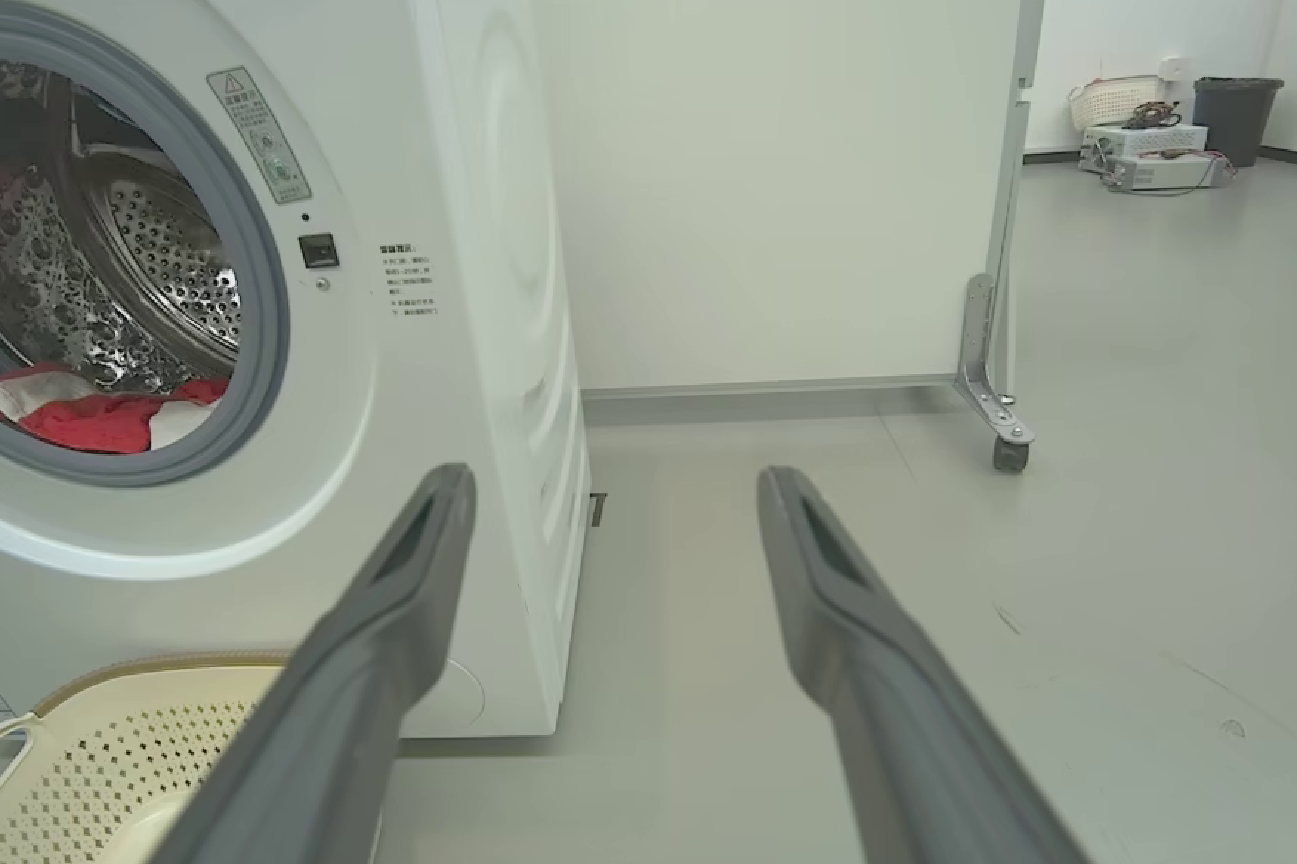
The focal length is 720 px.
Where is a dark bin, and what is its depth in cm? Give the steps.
Pixel: (1240, 117)
Endpoints: (1192, 119), (1266, 123)
Size in the image = √((1266 − 1192)² + (123 − 119)²) = 74 px
Actual size ≈ 24.8 cm
Distance = focal length × actual size ÷ size in the image = 720 × 24.8 ÷ 74 = 241.3 cm
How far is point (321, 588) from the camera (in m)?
0.58
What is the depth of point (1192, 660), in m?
0.67
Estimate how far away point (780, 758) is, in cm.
64.0
